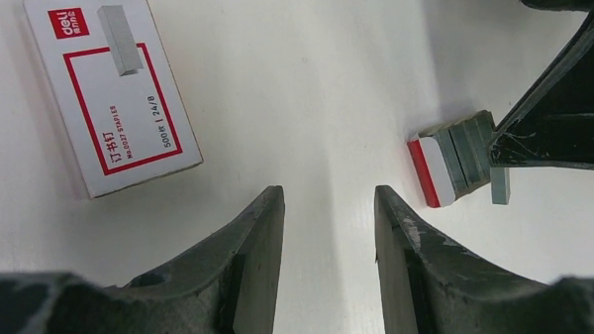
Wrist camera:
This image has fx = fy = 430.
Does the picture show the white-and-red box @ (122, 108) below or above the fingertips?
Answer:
above
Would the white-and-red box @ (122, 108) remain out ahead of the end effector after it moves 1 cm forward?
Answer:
yes
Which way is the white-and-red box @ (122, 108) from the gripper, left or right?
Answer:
left
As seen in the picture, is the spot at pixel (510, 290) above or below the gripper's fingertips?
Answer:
below
